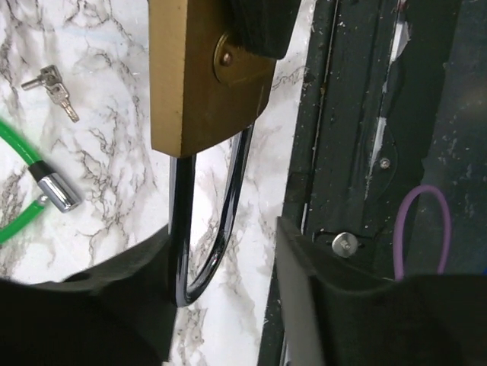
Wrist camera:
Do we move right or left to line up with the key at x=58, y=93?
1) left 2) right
1) left
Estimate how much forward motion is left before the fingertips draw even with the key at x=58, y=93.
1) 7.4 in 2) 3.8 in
1) 7.4 in
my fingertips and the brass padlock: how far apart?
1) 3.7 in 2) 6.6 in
1) 3.7 in
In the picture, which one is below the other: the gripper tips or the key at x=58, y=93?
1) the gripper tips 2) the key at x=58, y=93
1) the gripper tips
